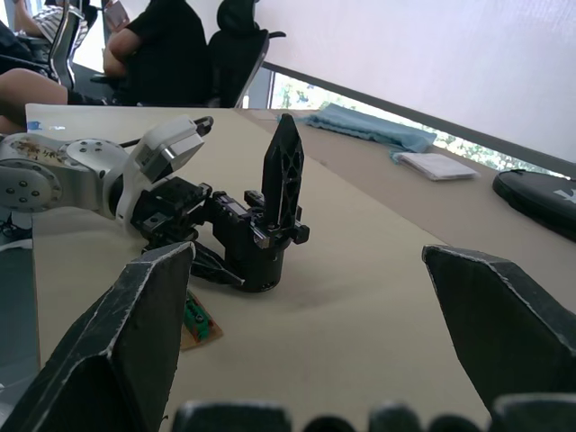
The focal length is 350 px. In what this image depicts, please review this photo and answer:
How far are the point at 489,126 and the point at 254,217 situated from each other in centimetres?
85.6

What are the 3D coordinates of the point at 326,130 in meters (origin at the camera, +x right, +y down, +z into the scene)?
(0.080, -0.187, 0.800)

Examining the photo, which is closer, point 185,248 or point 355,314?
point 185,248

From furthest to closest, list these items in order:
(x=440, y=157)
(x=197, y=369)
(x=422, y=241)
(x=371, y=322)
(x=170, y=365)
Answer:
(x=440, y=157) > (x=422, y=241) > (x=371, y=322) > (x=197, y=369) > (x=170, y=365)

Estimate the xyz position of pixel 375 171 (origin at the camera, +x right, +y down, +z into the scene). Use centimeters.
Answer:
(14.3, -7.0, 59.9)

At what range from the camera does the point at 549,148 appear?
0.800m

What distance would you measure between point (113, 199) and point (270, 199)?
145 millimetres

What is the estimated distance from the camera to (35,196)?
290 mm

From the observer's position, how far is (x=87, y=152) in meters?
0.304

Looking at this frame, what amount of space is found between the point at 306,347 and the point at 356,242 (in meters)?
0.161

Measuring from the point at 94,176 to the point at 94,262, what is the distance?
0.071 metres

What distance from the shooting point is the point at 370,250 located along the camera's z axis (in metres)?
0.367

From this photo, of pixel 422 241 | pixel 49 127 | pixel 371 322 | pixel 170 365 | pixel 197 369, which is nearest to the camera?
pixel 170 365

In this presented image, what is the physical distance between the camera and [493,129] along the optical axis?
2.922 feet

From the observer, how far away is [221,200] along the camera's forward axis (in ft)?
0.933

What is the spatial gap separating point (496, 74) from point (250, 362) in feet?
3.171

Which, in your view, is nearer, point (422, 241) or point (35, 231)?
point (35, 231)

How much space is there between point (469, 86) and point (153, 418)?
107.3 centimetres

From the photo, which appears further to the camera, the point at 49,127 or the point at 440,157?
the point at 440,157

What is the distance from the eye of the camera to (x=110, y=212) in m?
0.304

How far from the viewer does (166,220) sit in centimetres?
27.2

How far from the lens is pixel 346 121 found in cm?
81.8

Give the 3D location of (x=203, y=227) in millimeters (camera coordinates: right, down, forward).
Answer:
(-86, 14, 354)
